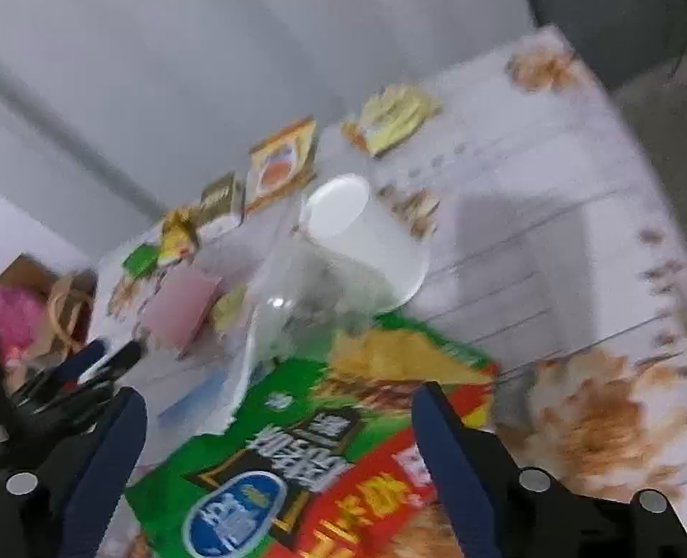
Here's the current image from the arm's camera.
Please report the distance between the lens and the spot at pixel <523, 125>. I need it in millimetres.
396 millimetres.

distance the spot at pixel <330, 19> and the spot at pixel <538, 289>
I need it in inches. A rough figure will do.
About 33 inches, straight-line.

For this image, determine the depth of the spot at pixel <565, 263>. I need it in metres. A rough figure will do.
0.31 metres, roughly.

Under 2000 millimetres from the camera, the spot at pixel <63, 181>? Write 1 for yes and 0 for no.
1

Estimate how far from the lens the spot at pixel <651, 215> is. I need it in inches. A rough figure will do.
The depth is 12 inches.

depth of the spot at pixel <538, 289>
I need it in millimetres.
Maybe 319 millimetres.

